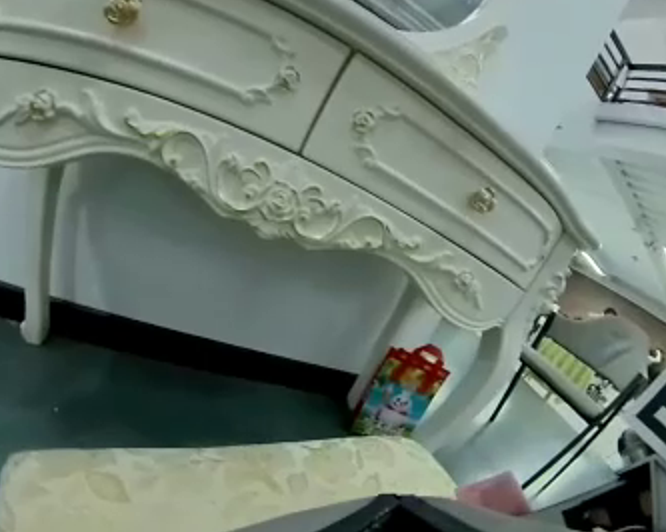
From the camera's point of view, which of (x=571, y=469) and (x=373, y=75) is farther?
(x=571, y=469)

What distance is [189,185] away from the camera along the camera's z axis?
0.299m

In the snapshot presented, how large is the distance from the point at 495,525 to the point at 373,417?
2.655 ft

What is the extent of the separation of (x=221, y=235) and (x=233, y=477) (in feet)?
2.121

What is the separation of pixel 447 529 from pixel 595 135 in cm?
368.5

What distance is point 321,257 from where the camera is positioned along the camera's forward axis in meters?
0.803

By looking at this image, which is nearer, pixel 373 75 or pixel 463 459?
pixel 373 75

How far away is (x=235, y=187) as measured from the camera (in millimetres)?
309

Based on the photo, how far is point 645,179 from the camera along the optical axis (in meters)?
2.289

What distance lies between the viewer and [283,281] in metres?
0.805

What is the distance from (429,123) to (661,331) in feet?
21.177

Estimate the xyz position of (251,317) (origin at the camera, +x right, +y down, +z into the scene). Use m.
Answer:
(-0.225, 0.132, 0.818)

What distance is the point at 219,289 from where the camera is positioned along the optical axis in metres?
0.776

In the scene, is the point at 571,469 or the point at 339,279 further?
the point at 571,469

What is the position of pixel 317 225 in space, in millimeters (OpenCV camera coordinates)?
(-18, -45, 340)

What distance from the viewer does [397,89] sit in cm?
30.6

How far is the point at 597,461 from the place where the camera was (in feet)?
4.058

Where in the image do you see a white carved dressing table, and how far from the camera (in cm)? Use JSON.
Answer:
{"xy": [215, 101], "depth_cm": 28.0}
